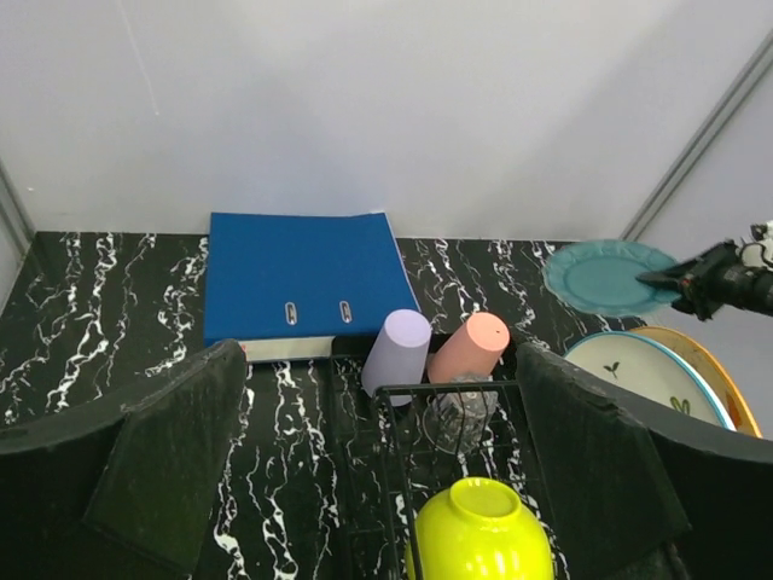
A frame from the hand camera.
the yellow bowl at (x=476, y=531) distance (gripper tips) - 23.1 centimeters
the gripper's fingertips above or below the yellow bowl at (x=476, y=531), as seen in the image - above
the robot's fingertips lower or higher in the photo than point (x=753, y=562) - higher
